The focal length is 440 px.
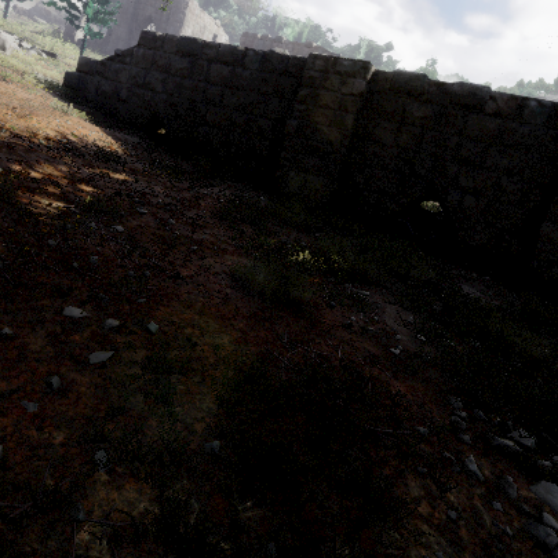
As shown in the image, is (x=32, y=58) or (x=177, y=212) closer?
(x=177, y=212)

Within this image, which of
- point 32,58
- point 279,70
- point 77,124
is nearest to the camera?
point 77,124

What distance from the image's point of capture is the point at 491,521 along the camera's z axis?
2463mm

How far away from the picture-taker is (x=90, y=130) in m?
7.84

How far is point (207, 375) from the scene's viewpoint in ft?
9.13

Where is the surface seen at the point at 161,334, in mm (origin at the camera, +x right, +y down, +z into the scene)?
(-775, 345, 2964)

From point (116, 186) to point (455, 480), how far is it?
5037 millimetres

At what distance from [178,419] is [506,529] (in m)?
1.76

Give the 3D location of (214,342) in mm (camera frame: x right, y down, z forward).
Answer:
(-456, 422, 3147)

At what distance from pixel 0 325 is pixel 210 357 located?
3.99ft

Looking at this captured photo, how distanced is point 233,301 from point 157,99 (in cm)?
836

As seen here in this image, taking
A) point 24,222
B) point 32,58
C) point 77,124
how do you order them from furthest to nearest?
point 32,58 > point 77,124 > point 24,222

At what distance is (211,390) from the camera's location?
2667mm

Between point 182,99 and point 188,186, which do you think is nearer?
point 188,186

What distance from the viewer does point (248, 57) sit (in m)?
9.28

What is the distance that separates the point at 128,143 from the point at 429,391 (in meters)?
7.50

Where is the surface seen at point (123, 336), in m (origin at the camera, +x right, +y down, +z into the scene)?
(-0.98, 0.35, 2.83)

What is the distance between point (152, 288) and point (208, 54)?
8.11m

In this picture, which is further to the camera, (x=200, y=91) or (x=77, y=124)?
(x=200, y=91)

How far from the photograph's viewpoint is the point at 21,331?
250 centimetres

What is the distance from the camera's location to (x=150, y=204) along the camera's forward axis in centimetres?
556

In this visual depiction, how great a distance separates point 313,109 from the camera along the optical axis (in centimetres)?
853

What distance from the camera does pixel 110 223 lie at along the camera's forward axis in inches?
175
